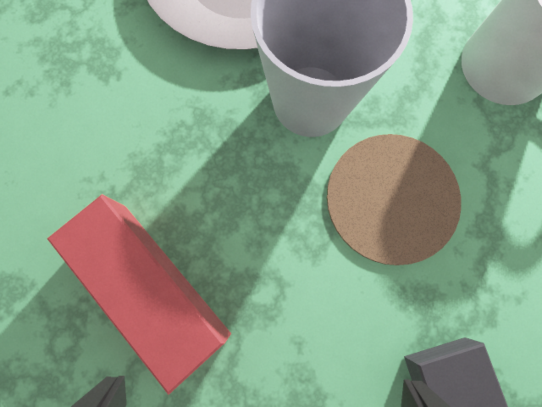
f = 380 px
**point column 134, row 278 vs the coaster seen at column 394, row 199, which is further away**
The coaster seen at column 394, row 199 is further away.

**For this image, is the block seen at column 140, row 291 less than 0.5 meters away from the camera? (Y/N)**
Y

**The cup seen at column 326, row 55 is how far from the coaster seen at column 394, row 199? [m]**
Around 0.117 meters.

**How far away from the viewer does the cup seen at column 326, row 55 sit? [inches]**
11.0 inches or so.

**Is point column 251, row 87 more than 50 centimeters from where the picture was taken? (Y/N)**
N

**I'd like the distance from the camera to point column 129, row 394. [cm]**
It's about 25.2 centimeters away.

